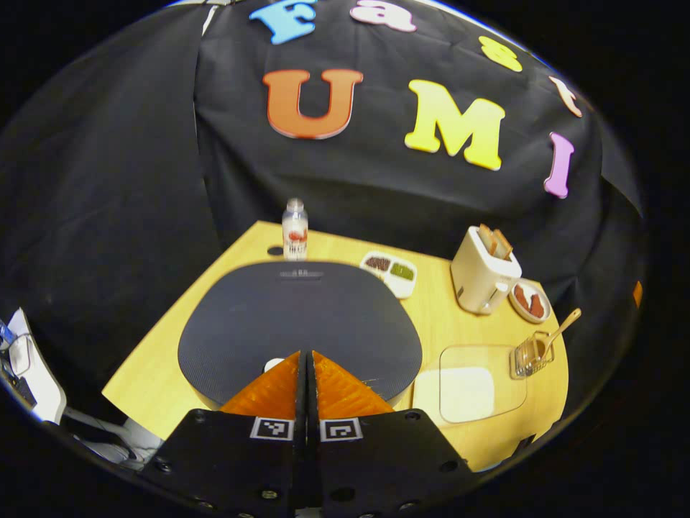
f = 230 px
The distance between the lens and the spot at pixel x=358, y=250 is 67 centimetres.
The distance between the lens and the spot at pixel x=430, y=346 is 41 centimetres.
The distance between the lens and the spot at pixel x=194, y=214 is 70 centimetres.
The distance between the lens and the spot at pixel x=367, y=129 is 58 centimetres.
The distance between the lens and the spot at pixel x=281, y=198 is 73 centimetres.
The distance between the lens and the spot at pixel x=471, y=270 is 49 centimetres.
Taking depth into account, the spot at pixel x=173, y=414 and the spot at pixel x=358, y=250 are 64 centimetres apart.
